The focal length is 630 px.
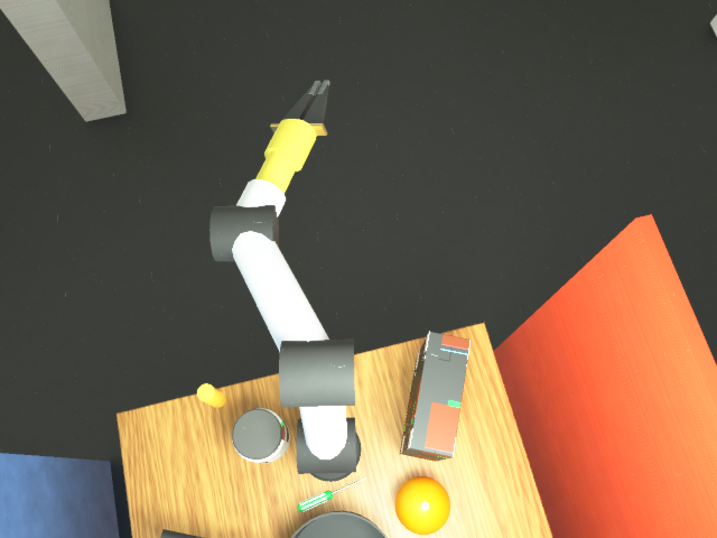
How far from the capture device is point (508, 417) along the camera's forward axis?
3.402 ft

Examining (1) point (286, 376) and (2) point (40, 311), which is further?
(2) point (40, 311)

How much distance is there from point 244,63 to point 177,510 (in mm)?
1527

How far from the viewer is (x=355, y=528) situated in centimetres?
97.9

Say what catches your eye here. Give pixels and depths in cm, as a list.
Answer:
- jar [260,436]: 92.5 cm
- box [436,398]: 85.3 cm
- cylinder [211,396]: 95.8 cm
- screwdriver [322,498]: 98.3 cm

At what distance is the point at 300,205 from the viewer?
6.333ft

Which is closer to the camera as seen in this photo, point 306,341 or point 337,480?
point 306,341

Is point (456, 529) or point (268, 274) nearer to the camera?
point (268, 274)

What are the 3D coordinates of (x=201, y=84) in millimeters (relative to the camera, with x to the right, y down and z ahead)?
(-512, -600, 2064)

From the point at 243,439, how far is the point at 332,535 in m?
0.211

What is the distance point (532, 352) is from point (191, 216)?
1.129 meters

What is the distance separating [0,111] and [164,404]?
4.851 feet

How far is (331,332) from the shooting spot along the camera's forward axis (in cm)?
180.7

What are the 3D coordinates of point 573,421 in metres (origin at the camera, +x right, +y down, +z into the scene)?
(0.377, 0.269, 1.116)

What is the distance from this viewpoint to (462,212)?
1.926 metres

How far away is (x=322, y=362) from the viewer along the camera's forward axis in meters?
0.665

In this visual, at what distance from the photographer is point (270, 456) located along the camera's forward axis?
0.933m

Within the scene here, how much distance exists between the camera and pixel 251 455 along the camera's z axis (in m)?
0.917
